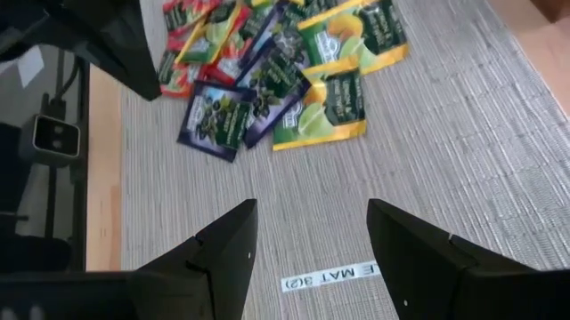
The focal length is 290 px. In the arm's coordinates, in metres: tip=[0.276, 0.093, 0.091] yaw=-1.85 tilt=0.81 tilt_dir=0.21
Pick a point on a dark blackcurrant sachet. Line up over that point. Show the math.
Dark blackcurrant sachet: pixel (218, 111)
Where the gripper would land: (369, 232)
Offset right in the picture ≈ -0.121 m
Offset up in the picture ≈ 0.109 m
Picture right, in the arm's axes = (cos(yaw), sin(yaw)) = (cos(-1.85), sin(-1.85)) = (-0.276, -0.961)
Picture up, in the arm's axes = (-sin(yaw), cos(yaw)) = (0.961, -0.276)
Move = offset right · picture right + offset up · picture up = -0.121 · (-0.276, -0.961) + 0.109 · (0.961, -0.276) = (0.138, 0.086) m
Target = tip + move = (0.276, 0.093) + (0.138, 0.086) = (0.414, 0.179) m
Length of the move = √(0.138² + 0.086²) = 0.163 m
Lined up to begin with (within 0.02 m)? 0.163 ≥ 0.02, so no
